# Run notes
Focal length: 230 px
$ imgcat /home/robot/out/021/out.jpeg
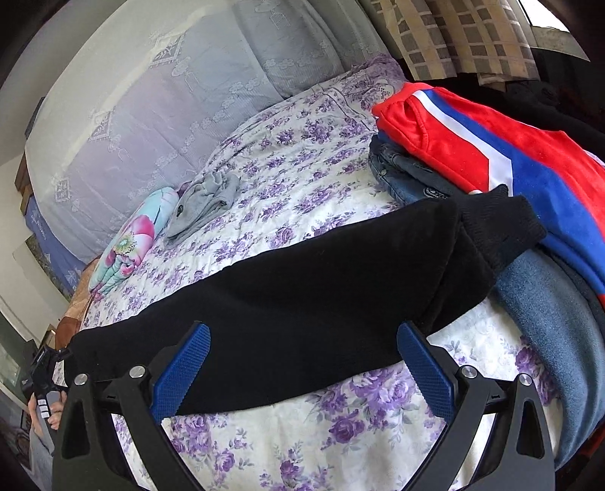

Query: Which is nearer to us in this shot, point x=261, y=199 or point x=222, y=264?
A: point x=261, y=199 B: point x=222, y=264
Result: B
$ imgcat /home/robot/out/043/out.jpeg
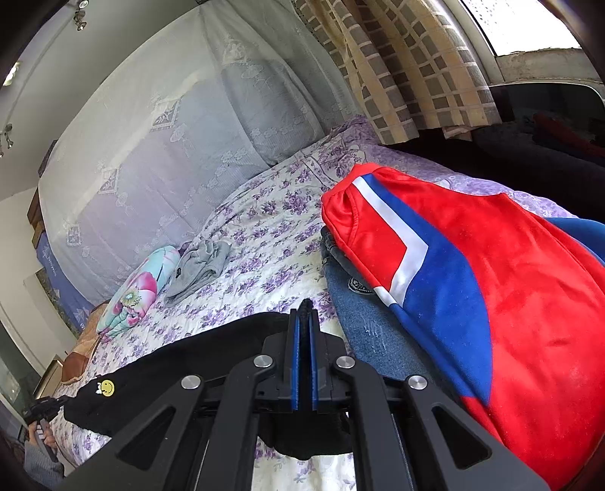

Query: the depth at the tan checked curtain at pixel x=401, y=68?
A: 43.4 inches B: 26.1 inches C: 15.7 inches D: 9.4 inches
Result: C
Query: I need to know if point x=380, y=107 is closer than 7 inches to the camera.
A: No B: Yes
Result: A
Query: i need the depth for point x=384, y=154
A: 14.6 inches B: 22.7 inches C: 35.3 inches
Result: B
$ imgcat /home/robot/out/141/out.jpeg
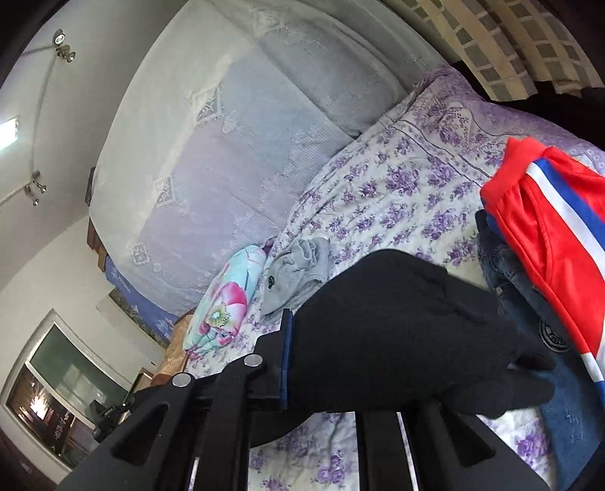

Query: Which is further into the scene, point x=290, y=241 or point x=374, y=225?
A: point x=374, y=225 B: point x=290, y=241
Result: B
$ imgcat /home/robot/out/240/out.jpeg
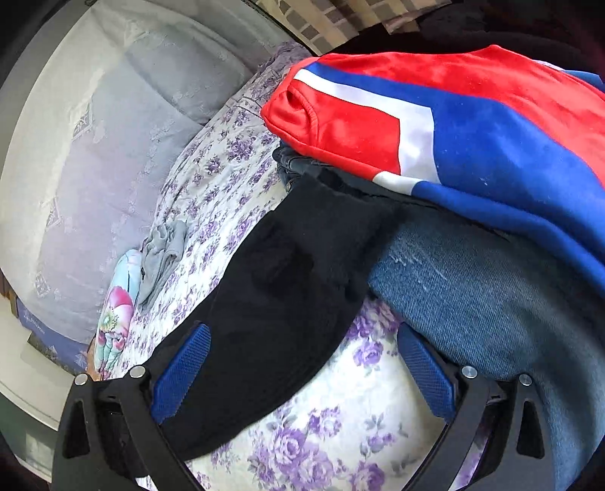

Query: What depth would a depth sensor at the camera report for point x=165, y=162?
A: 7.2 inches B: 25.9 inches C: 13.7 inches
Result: B
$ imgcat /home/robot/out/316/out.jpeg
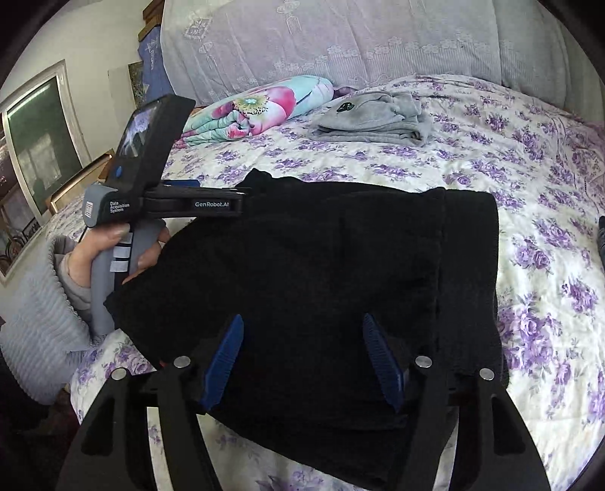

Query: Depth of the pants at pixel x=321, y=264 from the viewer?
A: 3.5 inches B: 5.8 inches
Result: B
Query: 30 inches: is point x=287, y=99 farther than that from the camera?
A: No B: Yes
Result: A
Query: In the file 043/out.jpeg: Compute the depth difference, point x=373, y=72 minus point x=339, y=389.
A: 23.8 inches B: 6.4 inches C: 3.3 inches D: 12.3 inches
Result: D
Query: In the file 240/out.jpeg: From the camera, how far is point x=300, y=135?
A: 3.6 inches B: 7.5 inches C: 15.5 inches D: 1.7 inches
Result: B
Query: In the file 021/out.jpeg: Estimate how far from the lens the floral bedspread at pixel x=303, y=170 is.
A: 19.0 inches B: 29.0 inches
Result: A
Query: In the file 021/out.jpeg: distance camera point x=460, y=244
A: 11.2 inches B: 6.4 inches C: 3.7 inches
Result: C
